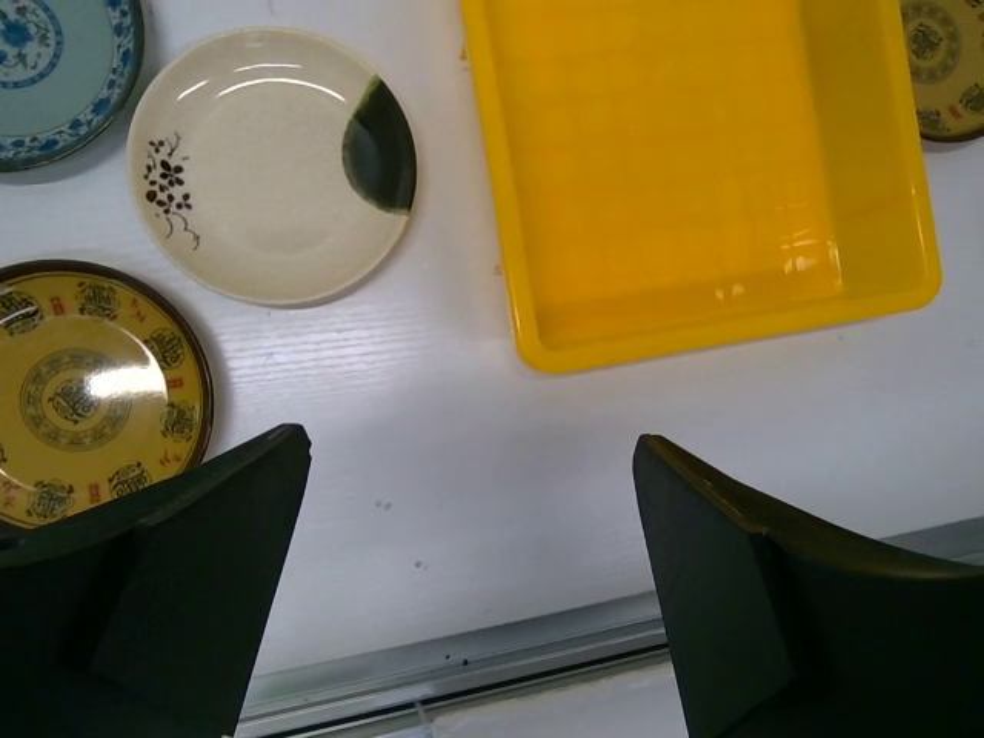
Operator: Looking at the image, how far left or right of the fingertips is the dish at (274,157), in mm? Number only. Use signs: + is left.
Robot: +119
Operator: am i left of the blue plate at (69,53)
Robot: no
